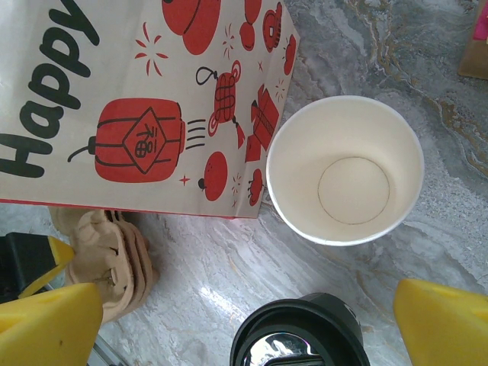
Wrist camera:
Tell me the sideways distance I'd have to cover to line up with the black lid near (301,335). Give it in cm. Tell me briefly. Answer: Roughly 3.2 centimeters right for the black lid near (301,335).
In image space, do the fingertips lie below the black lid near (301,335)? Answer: No.
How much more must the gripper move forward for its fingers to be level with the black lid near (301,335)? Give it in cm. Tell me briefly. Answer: Around 4.7 centimeters to go.
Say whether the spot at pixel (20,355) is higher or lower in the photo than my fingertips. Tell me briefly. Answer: In the photo, the spot at pixel (20,355) appears lower than the fingertips.
